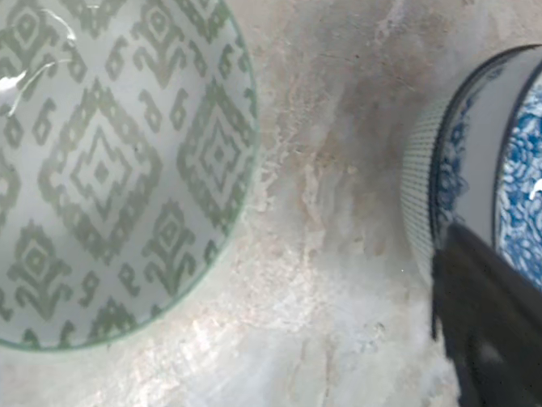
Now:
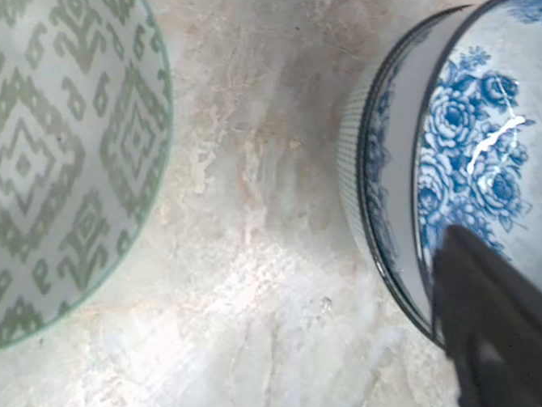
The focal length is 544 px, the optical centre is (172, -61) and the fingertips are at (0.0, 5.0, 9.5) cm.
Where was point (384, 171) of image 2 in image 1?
[460, 200]
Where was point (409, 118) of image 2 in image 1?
[489, 151]
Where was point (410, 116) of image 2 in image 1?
[490, 149]
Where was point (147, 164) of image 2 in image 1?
[232, 179]
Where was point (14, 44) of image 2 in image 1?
[95, 55]
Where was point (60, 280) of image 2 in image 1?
[148, 284]
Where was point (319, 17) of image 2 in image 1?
[378, 47]
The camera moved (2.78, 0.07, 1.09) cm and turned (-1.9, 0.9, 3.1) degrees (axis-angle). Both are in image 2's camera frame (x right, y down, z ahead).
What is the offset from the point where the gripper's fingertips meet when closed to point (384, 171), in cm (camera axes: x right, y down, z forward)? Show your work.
In image 1: (460, 200)
Lens distortion: small
Without the rotation = (460, 200) rotated by (1.9, -0.9, -3.1) degrees = (458, 161)
Disparity in x = 458 − 384 = 74 px
Pixels from centre = 458 − 172 = 286 px
Depth = (focal length × move right − pixels from centre × move ahead) / disparity = (544 × 2.78 − 286 × 1.09) / 74 = (1512.32 − 311.74) / 74 = 1200.58 / 74 = 16.2 cm
Right of the camera ≈ 6.3 cm
Down from the camera ≈ 6.5 cm
From the fingertips = (right, down, depth) − fingertips = (6.3, 6.5, 16.2) − (0.0, 5.0, 9.5) = (6.3, 1.5, 6.7) cm
Is that point where the fingertips would close? no
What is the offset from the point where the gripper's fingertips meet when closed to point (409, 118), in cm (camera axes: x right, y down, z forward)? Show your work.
In image 1: (489, 151)
Lens distortion: small
Without the rotation = (489, 151) rotated by (1.9, -0.9, -3.1) degrees = (484, 112)
Disparity in x = 484 − 409 = 75 px
Pixels from centre = 484 − 172 = 312 px
Depth = (focal length × move right − pixels from centre × move ahead) / disparity = (544 × 2.78 − 312 × 1.09) / 75 = (1512.32 − 340.08) / 75 = 1172.24 / 75 = 15.6 cm
Right of the camera ≈ 6.8 cm
Down from the camera ≈ 4.8 cm
From the fingertips = (right, down, depth) − fingertips = (6.8, 4.8, 15.6) − (0.0, 5.0, 9.5) = (6.8, -0.2, 6.1) cm
Is that point where the fingertips would close? no
